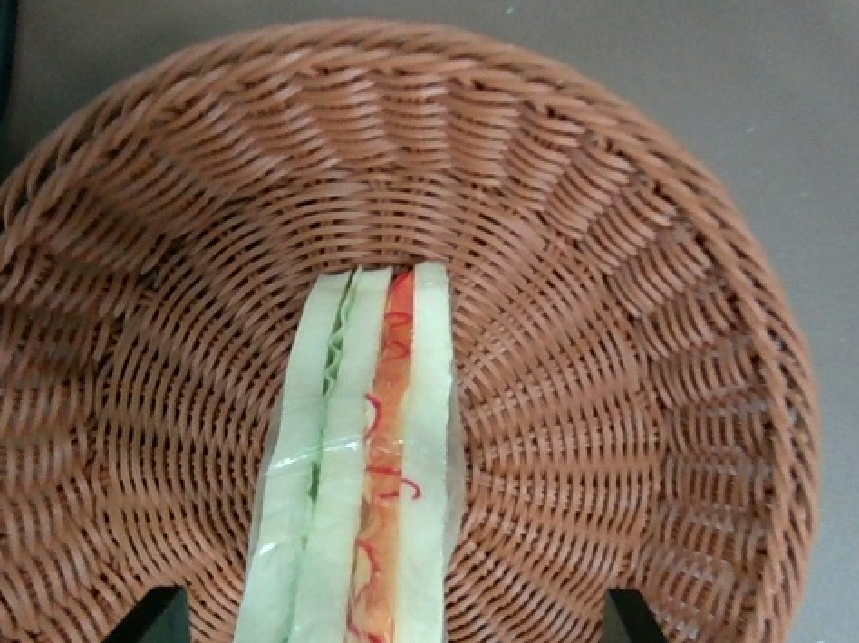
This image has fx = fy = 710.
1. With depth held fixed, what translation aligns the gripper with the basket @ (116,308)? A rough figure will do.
Move 111 millimeters left and 60 millimeters up to align with the basket @ (116,308).
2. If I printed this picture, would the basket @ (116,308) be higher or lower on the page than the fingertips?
In the picture, the basket @ (116,308) appears higher than the fingertips.
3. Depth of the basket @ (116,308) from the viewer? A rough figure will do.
Maybe 258 millimeters.
